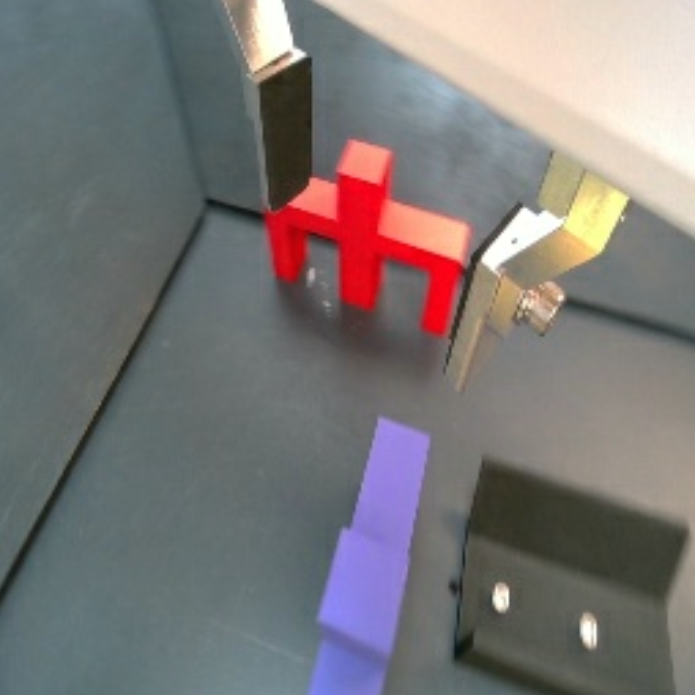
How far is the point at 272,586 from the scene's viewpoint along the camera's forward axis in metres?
0.27

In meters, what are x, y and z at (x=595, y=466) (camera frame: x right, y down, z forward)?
(0.176, 0.064, 0.305)

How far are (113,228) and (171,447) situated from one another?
0.472ft

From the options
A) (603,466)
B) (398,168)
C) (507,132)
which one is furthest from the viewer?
(398,168)

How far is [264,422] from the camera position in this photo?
1.048ft

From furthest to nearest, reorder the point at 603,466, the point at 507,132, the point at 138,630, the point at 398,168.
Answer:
the point at 398,168 > the point at 507,132 > the point at 603,466 > the point at 138,630

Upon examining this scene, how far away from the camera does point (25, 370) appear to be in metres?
0.28

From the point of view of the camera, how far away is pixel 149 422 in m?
0.32

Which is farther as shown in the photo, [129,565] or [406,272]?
[406,272]

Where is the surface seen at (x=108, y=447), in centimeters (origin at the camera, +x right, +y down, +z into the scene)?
(-17.6, 5.5, 31.0)

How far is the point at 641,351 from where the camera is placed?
0.35 meters

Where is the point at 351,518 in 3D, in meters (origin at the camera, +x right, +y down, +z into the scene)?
(0.003, 0.087, 0.289)

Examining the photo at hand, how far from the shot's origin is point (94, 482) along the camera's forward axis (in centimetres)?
29.7

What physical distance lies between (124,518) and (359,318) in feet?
0.68

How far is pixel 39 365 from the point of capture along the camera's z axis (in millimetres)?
289

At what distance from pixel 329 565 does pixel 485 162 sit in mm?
271

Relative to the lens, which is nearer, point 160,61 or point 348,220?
point 348,220

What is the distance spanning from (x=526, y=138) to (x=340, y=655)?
12.60 inches

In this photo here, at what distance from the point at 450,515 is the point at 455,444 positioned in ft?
0.13

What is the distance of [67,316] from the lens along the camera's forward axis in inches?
12.04

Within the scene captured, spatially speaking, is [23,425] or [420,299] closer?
[23,425]

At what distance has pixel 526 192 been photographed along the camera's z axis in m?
0.36

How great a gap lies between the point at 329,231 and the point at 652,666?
0.944 feet
